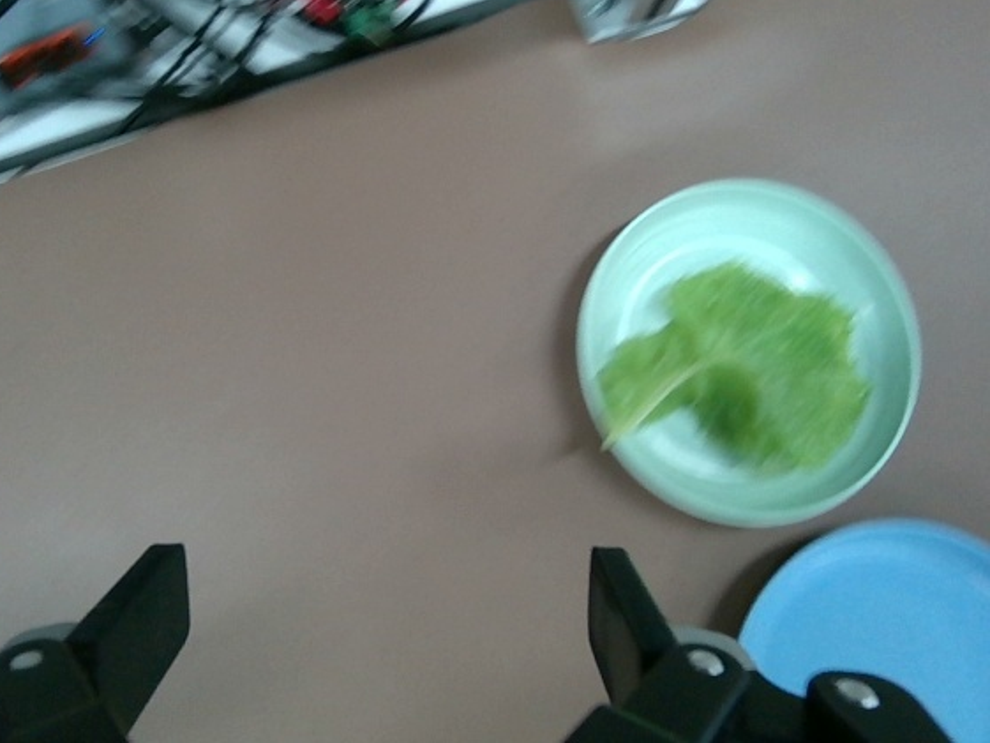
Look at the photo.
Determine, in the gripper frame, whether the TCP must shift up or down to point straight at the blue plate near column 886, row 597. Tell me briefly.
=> It's down.
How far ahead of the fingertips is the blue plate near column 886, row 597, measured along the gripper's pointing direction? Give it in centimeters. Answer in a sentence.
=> Moving straight along its axis, the tool tip reaches the level of the blue plate near column 886, row 597 after 21.5 cm.
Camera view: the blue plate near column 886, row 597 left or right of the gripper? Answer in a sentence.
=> Relative to the gripper, the blue plate near column 886, row 597 is on the right.
